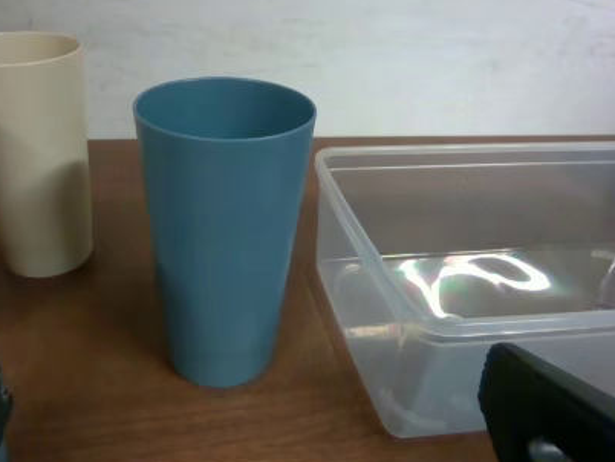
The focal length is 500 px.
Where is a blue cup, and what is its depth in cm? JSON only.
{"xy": [219, 172], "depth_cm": 21.5}
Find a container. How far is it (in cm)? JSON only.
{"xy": [497, 242], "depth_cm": 42.4}
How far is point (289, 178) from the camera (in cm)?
22.9
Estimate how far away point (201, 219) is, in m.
0.23
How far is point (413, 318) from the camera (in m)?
0.23
